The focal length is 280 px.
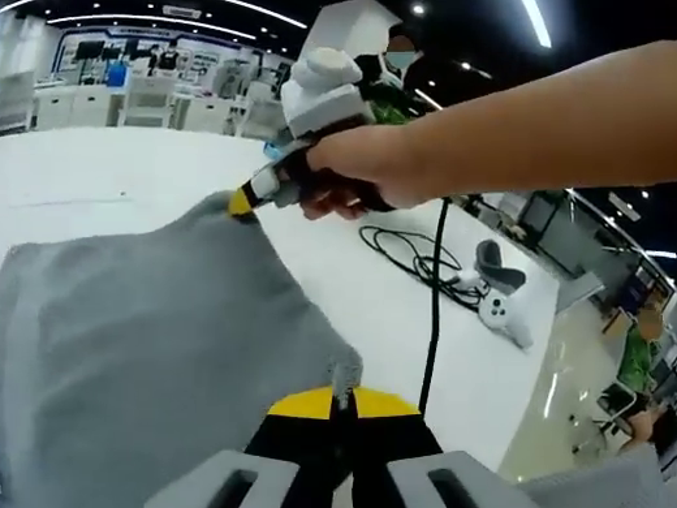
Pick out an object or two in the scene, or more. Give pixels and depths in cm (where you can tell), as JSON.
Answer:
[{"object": "grey towel", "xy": [142, 362], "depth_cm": 15.9}, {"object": "white table", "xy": [64, 192]}, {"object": "black cable", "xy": [435, 296]}, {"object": "white controller", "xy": [507, 315], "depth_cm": 43.2}]

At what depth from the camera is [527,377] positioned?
1.156ft

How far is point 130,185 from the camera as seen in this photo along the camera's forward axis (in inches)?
15.38

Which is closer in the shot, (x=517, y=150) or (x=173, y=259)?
(x=517, y=150)

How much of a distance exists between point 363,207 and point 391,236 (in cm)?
39.8

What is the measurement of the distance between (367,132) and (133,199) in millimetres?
401

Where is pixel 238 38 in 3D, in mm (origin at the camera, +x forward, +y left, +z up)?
(4466, 2285, 4785)

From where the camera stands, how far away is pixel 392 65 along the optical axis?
1.372 m

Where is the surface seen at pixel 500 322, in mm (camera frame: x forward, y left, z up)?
(432, -295, -124)

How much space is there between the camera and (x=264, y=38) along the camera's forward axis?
4.517 meters

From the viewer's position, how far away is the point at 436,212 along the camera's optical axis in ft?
3.838

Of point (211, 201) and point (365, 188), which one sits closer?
point (365, 188)

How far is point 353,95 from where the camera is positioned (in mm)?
200

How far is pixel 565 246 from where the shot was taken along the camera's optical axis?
4505 millimetres

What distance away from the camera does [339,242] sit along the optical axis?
51.1cm

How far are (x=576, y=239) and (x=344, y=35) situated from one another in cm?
580.9

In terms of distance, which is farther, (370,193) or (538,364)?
(538,364)

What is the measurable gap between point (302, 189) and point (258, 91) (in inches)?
126.80
